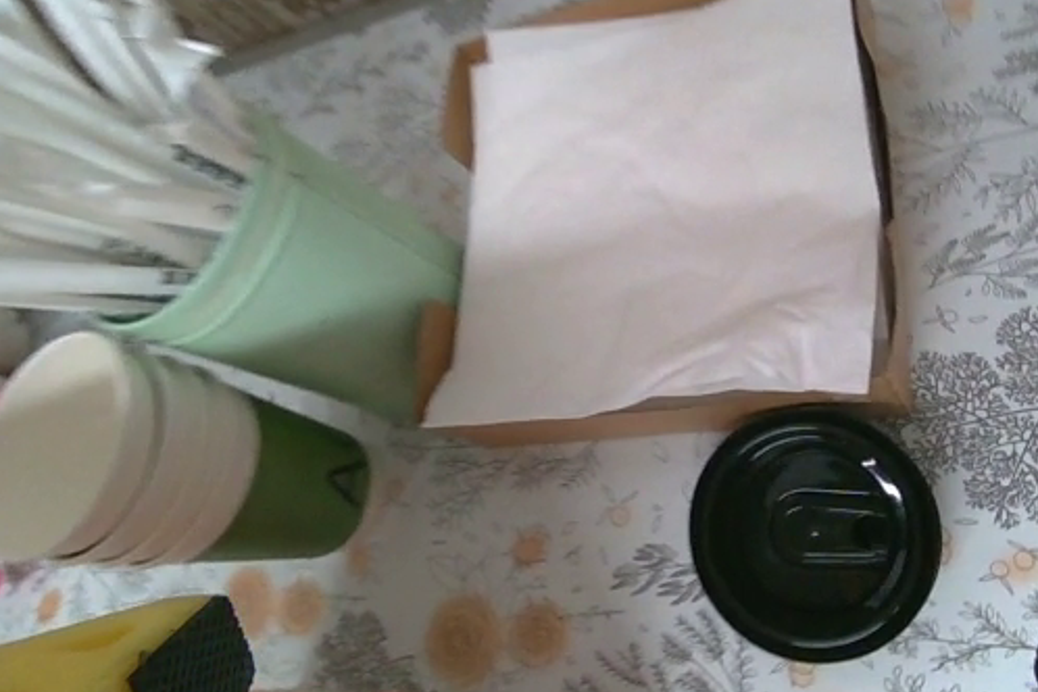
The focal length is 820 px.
Query: is there a flat black lid here
Answer yes or no.
Result: Yes
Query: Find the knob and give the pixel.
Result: I can't spot any knob.
Query: Point to the mint green cup.
Result: (x=297, y=278)
